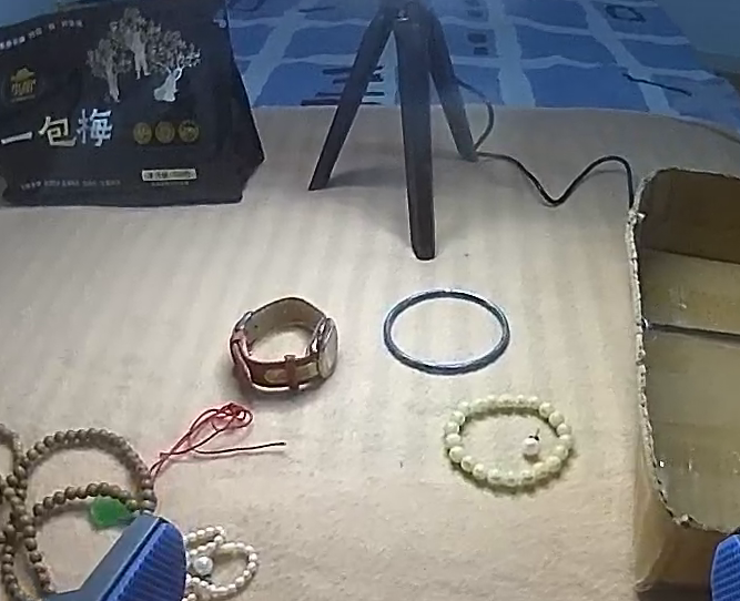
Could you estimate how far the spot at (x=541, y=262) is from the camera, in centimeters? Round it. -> About 44 cm
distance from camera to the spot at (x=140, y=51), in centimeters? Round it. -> About 47 cm
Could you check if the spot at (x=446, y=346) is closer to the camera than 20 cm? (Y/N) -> N
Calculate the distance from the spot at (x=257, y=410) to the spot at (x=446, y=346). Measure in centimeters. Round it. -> About 11 cm
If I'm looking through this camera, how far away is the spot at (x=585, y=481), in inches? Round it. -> About 12 in
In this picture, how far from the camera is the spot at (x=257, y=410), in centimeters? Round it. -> About 35 cm
